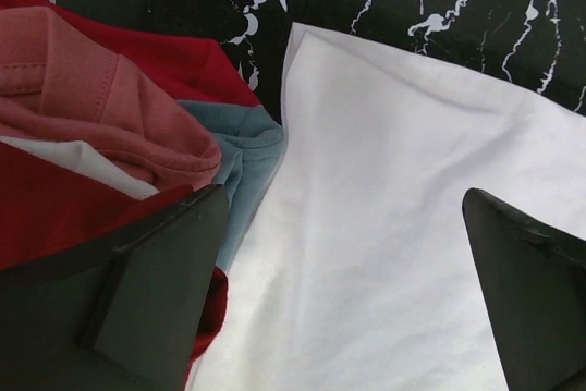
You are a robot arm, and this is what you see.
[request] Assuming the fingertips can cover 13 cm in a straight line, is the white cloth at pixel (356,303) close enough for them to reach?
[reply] Yes.
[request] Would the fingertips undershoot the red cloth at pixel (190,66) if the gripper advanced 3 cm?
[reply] Yes.
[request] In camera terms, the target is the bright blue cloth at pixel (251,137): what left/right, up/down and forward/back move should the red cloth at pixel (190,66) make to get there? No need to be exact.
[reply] 3 cm to the right, 3 cm down, 2 cm back.
